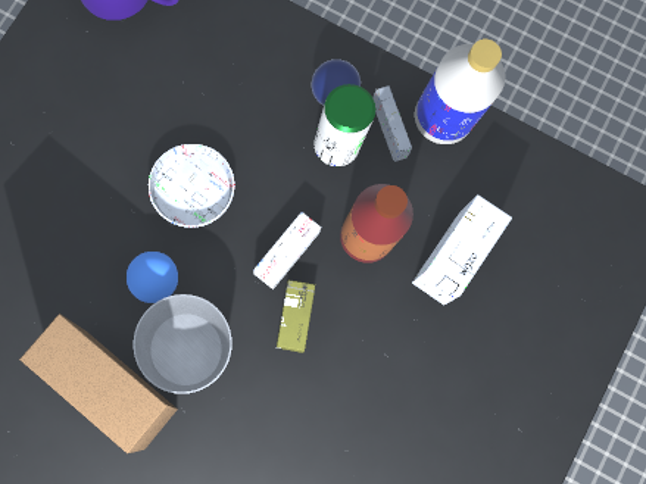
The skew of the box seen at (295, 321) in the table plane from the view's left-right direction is 81 degrees.
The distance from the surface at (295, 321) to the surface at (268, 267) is 6.6 cm.
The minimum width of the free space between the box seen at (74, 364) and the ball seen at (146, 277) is 6.2 cm.
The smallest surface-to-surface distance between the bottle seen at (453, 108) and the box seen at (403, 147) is 2.5 cm.
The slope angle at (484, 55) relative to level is 0 degrees.
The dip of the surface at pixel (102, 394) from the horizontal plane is 0 degrees.
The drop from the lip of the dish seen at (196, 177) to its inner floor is 1.8 cm.
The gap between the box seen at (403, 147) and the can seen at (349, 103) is 3.1 cm.
